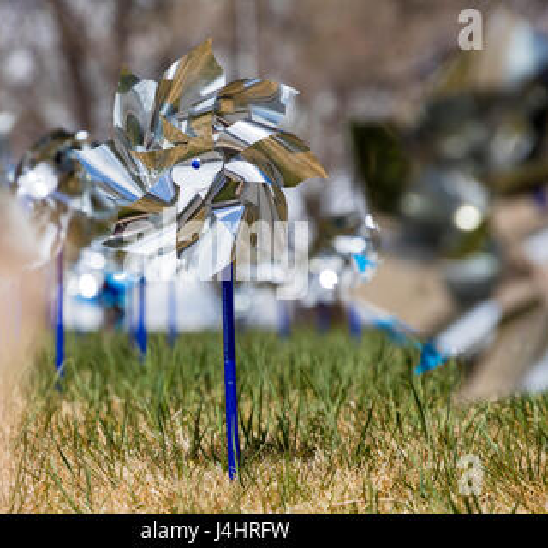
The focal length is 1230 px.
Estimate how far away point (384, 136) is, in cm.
85.9
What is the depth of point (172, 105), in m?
0.942
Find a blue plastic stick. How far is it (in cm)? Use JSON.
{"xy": [230, 372], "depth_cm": 93.7}
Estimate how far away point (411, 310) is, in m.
0.872
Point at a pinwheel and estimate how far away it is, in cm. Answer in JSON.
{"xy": [199, 178], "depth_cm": 92.2}
